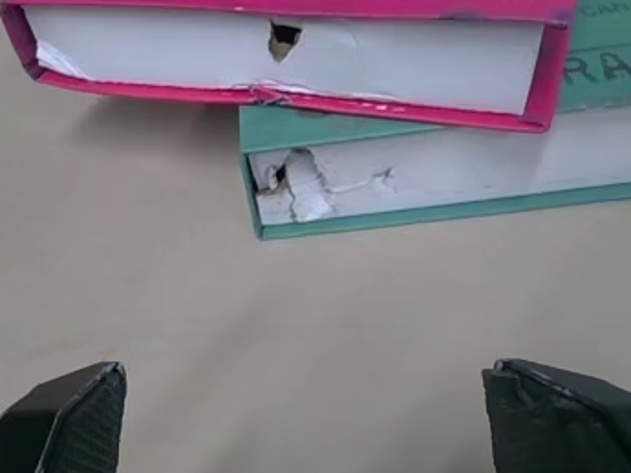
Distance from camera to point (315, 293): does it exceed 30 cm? Nope
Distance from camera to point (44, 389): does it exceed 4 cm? Yep
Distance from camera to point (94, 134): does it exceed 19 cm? Yep
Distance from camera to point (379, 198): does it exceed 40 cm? Nope
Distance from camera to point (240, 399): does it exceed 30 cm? Nope
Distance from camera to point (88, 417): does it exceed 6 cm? Yep
